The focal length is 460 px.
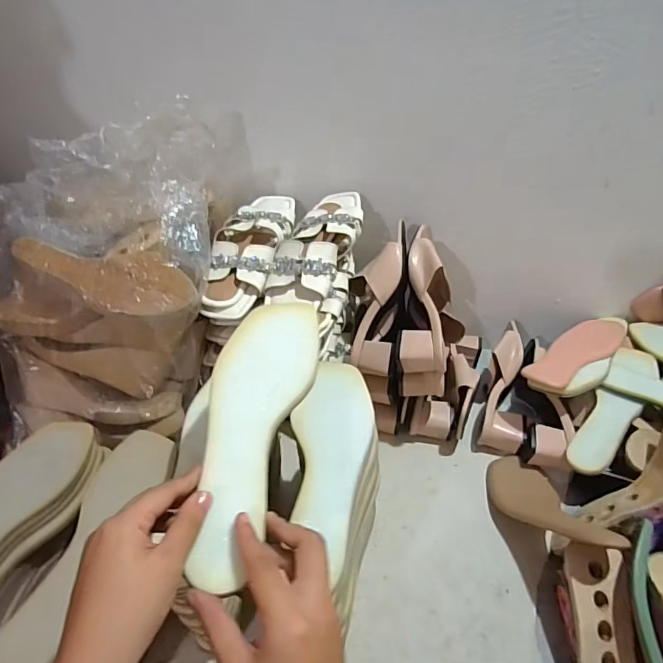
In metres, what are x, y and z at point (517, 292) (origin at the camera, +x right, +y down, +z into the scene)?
(0.323, -0.068, 0.798)

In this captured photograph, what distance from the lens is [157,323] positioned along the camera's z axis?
0.542m

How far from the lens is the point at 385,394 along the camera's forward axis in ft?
2.281

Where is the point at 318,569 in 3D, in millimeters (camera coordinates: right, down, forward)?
(-8, 145, 280)

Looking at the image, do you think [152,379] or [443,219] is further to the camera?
[443,219]

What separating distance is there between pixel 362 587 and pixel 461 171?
23.24 inches

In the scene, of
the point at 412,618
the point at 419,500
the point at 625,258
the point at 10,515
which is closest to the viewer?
the point at 10,515

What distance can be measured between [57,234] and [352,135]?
43.6 centimetres

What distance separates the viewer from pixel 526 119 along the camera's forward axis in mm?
628

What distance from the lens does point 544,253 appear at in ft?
2.451

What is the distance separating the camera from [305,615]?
25.3cm

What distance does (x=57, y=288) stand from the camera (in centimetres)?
53.2

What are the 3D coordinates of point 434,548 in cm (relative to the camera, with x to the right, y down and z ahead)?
(13.3, 28.1, 59.4)

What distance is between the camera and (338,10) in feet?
2.043

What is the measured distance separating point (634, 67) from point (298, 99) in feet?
1.430

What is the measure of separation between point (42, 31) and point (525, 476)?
940mm

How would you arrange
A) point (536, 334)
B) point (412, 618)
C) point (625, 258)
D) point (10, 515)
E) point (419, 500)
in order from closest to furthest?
point (10, 515), point (412, 618), point (419, 500), point (625, 258), point (536, 334)

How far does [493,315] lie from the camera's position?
0.830 m

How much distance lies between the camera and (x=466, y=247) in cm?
77.1

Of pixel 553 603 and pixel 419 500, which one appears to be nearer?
pixel 553 603

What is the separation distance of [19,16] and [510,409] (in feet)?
3.142

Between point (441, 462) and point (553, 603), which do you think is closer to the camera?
point (553, 603)

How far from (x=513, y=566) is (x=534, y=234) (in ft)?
1.593
